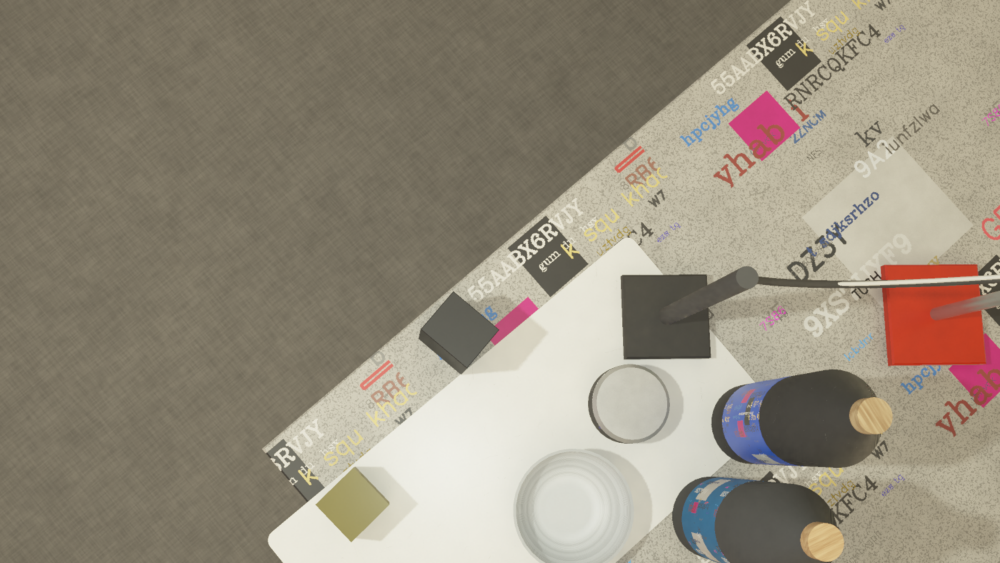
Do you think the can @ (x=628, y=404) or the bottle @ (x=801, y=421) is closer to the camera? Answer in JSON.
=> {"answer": "bottle"}
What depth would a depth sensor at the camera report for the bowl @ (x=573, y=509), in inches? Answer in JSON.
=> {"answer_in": 44.6}
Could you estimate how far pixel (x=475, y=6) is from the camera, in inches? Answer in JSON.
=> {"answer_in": 75.5}
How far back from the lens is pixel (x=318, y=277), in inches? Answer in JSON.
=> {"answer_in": 71.4}
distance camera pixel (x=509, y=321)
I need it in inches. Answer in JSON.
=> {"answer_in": 45.8}
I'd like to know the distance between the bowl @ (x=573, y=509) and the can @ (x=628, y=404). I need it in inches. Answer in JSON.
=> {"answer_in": 5.1}
